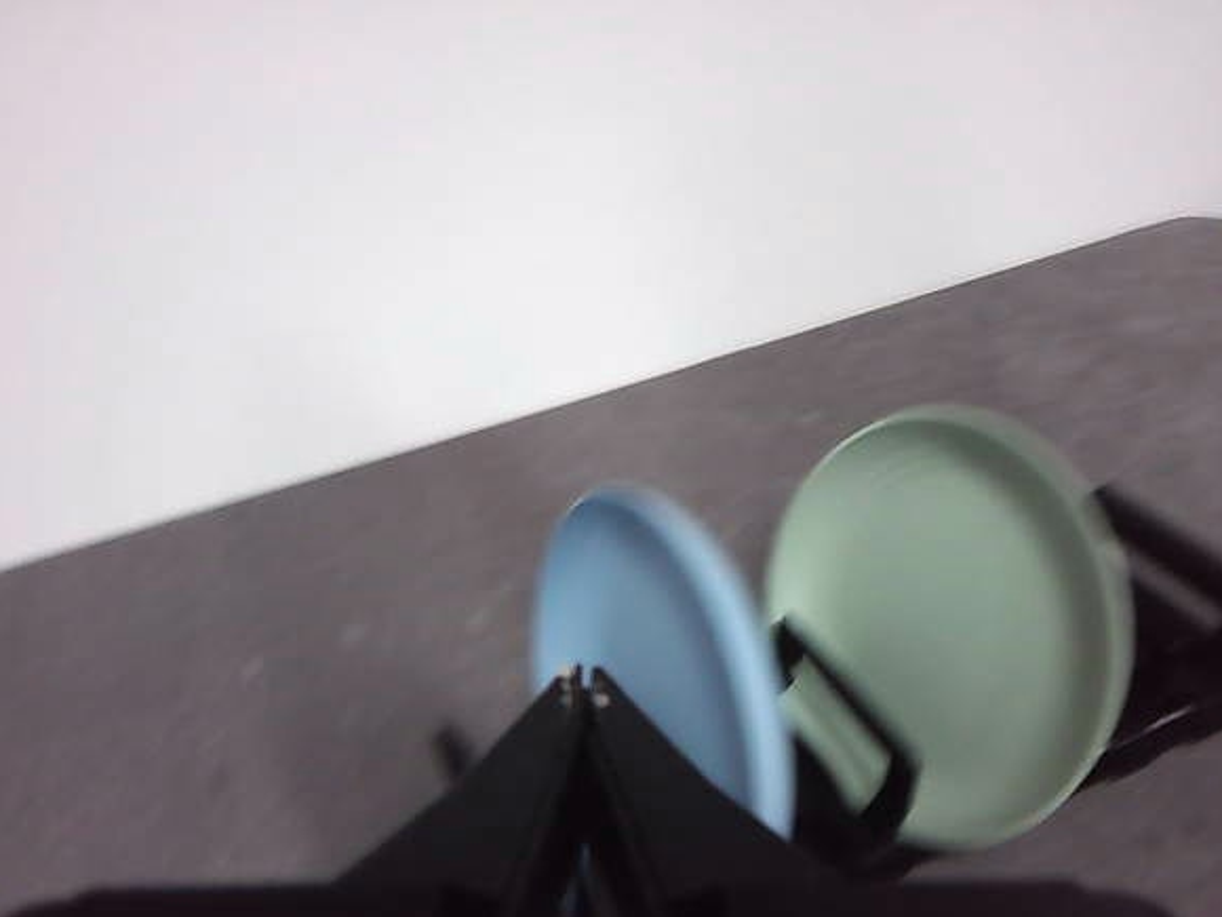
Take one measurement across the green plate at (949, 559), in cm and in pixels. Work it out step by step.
Real span ≈ 19.2 cm
Edges: (858, 432), (1072, 791)
Span in pixels = √((1072 - 858)² + (791 - 432)²) = 418 px
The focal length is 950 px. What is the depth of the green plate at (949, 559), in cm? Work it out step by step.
Depth = focal length × real span / span in pixels = 950 × 19.2 / 418 = 43.6 cm
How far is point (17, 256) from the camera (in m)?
0.621
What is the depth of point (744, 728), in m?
0.333
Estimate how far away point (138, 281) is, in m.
0.655
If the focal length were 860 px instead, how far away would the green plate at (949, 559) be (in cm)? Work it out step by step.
Depth = focal length × real span / span in pixels = 860 × 19.2 / 418 = 39.5 cm
